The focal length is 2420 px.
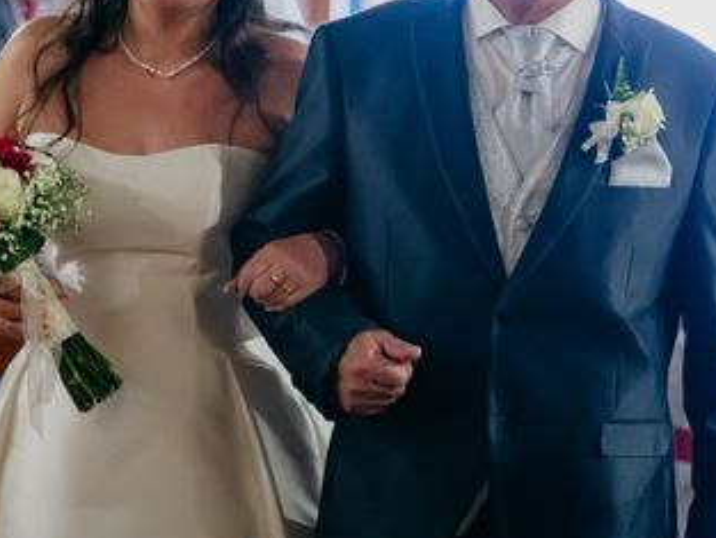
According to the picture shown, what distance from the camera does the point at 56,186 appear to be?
11.8 ft

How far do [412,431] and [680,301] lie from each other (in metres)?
0.41

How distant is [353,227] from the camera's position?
3.35 m

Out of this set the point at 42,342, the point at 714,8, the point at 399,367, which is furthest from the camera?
the point at 714,8

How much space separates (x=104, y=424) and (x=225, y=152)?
46 centimetres

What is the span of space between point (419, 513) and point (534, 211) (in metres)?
0.44

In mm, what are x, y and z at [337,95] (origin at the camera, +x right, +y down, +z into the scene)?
(-29, -246, 3414)

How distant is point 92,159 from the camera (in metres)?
3.78

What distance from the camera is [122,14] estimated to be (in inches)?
156

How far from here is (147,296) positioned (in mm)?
3787

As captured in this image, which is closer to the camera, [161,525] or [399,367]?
[399,367]

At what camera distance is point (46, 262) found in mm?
3739

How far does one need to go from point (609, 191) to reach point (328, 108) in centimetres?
43

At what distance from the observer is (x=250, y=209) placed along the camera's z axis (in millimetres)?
3530

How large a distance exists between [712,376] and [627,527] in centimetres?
24

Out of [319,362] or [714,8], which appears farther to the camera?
[714,8]

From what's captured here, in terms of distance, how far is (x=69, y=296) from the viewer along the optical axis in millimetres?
3772

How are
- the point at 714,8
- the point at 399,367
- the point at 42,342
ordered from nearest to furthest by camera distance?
the point at 399,367, the point at 42,342, the point at 714,8

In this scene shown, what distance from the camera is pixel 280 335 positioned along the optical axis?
10.7 feet

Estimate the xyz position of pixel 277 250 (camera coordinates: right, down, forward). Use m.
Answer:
(-0.11, -0.02, 3.28)

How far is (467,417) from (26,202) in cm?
74

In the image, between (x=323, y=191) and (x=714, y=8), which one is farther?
(x=714, y=8)

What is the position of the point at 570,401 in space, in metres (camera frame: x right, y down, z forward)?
(0.28, 0.18, 3.22)
